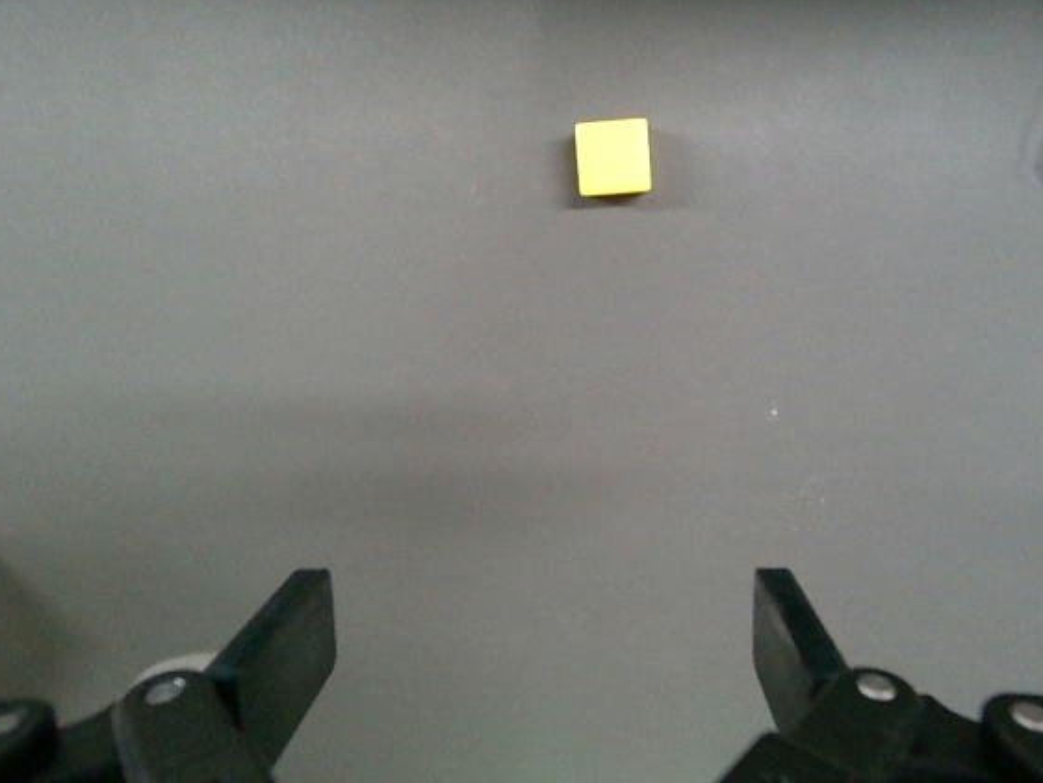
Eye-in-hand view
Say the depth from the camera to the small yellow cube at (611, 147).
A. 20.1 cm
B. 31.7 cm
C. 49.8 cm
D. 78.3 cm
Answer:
C
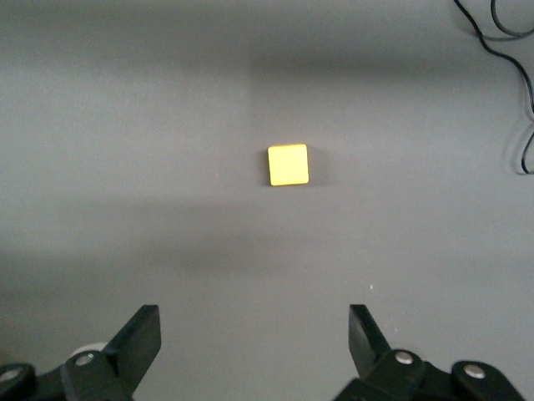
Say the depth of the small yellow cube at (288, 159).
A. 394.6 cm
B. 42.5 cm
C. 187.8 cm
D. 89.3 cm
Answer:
B
